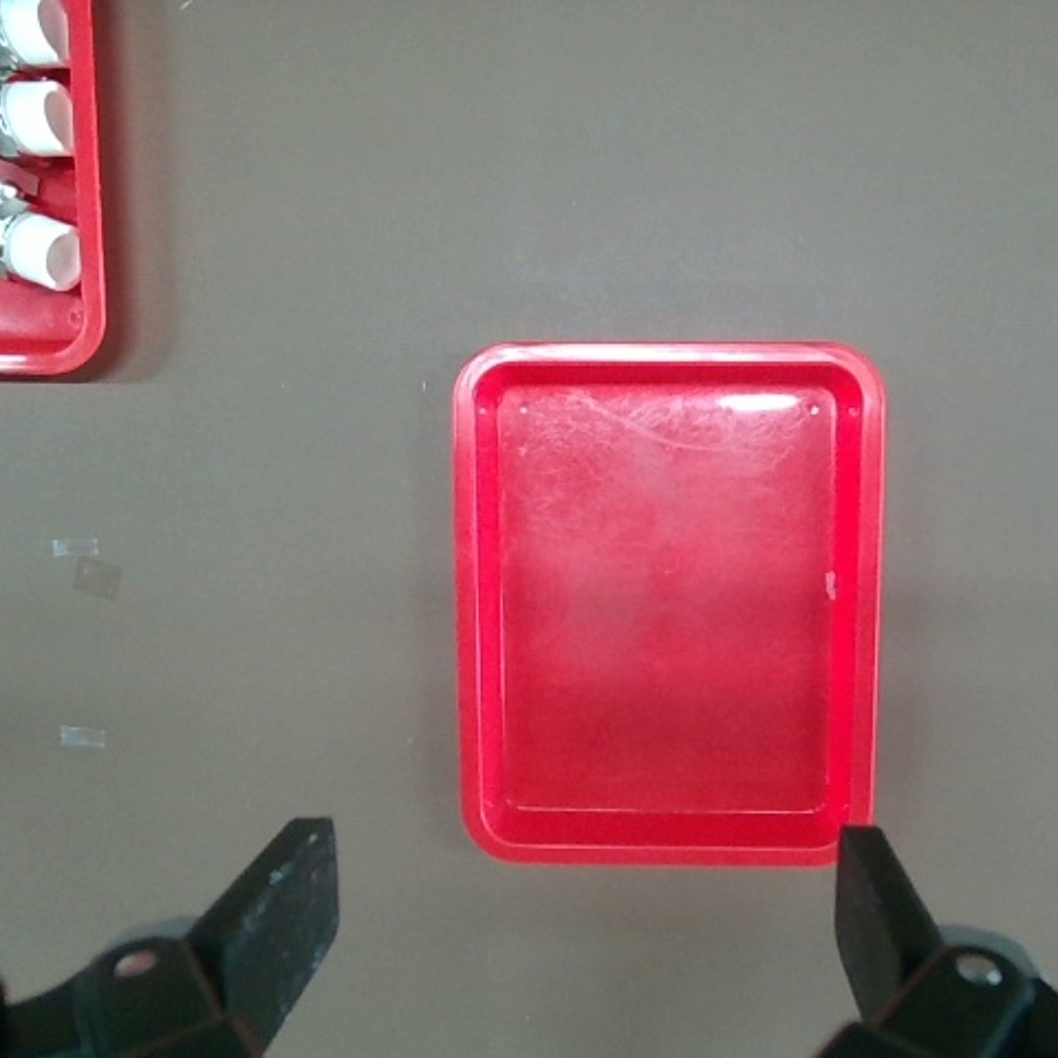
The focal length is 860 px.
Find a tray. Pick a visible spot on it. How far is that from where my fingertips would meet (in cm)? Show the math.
Where the fingertips would meet: pixel (595, 843), depth ≈ 16.4 cm
Tray: pixel (668, 505), depth ≈ 55.5 cm
Forward = object depth − fingertip depth = 55.5 − 16.4 = 39.1 cm
Right of the fingertips ≈ 2.2 cm
Down from the fingertips ≈ -7.7 cm
Straight-line distance = √(forward² + right² + down²) = √(39.1² + 2.2² + (-7.7)²) = 39.9 cm
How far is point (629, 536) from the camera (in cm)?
55.8
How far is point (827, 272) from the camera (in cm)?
53.8
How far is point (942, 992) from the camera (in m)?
0.10
